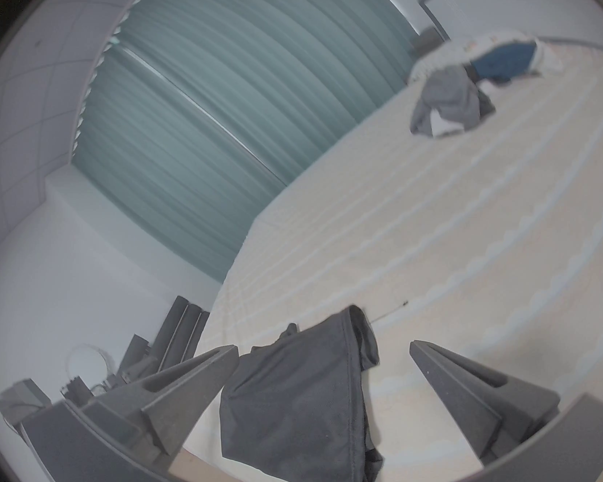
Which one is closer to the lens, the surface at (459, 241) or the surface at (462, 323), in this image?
The surface at (462, 323)
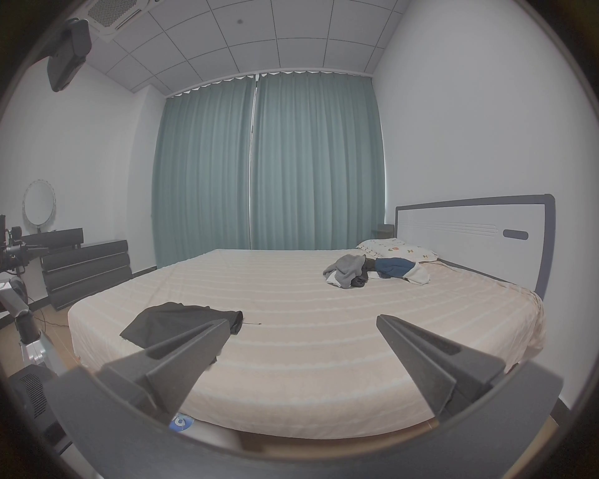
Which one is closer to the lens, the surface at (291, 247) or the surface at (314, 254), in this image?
The surface at (314, 254)
